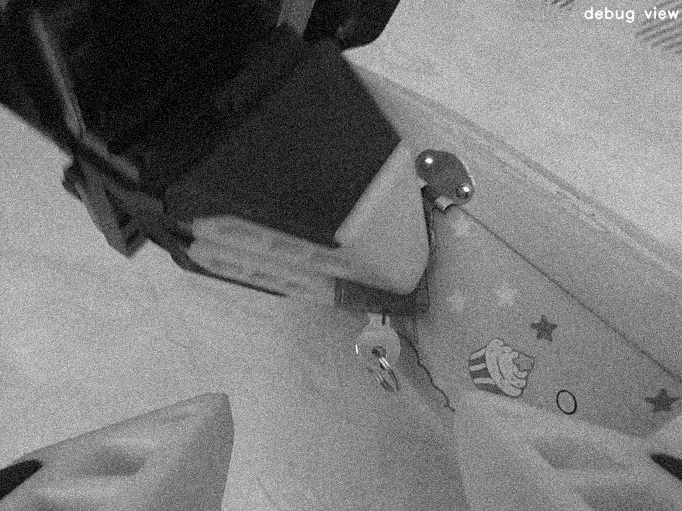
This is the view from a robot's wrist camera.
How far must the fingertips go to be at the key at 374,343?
roughly 3.1 cm

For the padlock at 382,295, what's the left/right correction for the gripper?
right: 1.2 cm

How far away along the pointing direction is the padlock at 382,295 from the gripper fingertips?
roughly 3.6 cm

